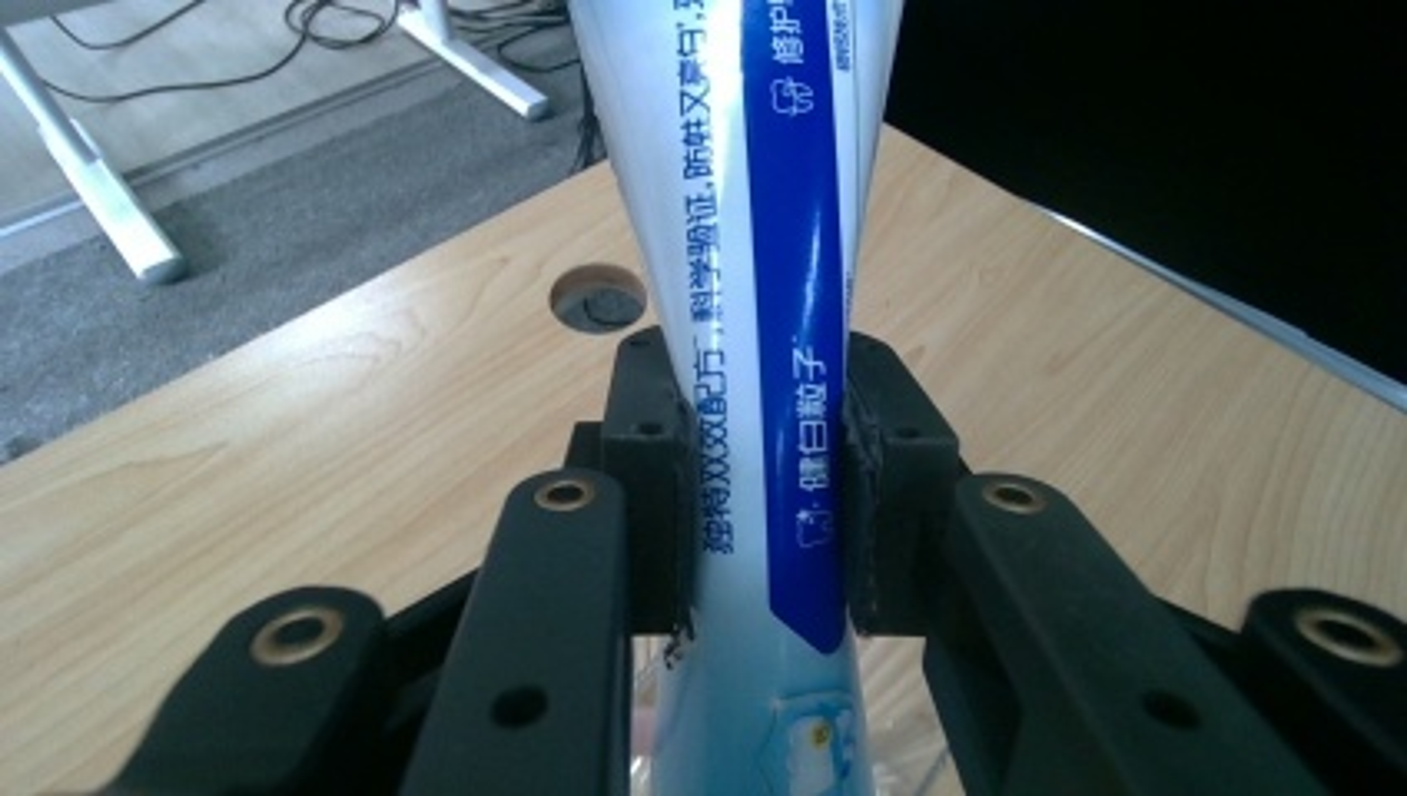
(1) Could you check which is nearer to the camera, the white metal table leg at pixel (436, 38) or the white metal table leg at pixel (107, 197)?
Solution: Going with the white metal table leg at pixel (107, 197).
